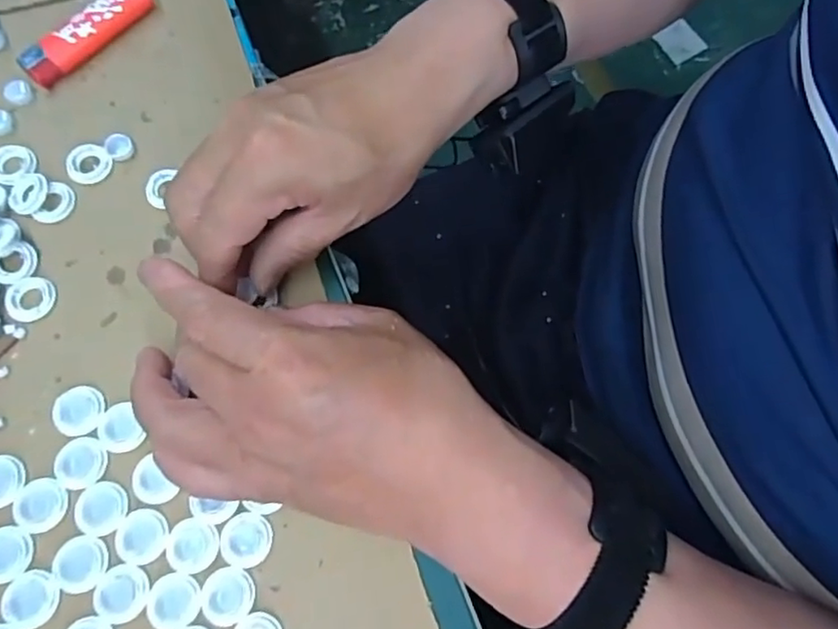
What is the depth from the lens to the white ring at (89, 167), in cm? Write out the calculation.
Edge pixels: (65, 164), (113, 164)
Physical size across the view ≈ 2.7 cm
Apparent size = 113 - 65 = 48 px
Focal length ≈ 610 px
Distance from the camera = focal length × physical size / apparent size = 610 × 2.7 / 48 = 34.3 cm
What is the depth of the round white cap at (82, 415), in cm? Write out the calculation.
Edge pixels: (51, 411), (104, 411)
Physical size across the view ≈ 2.5 cm
Apparent size = 104 - 51 = 53 px
Distance from the camera = focal length × physical size / apparent size = 610 × 2.5 / 53 = 28.8 cm
